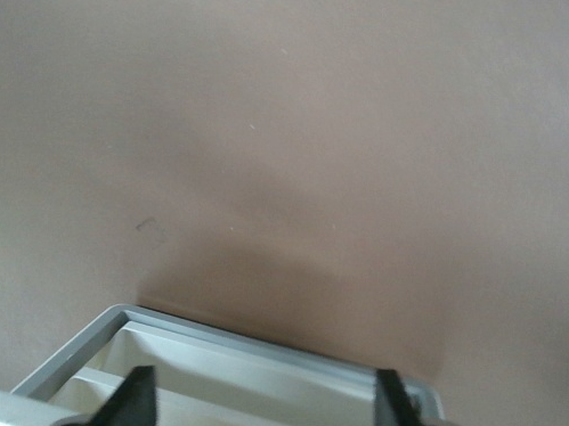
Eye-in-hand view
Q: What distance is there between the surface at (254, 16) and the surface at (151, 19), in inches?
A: 3.0 in
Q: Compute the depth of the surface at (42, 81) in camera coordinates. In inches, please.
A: 13.9 in
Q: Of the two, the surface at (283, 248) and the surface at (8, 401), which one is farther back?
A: the surface at (283, 248)
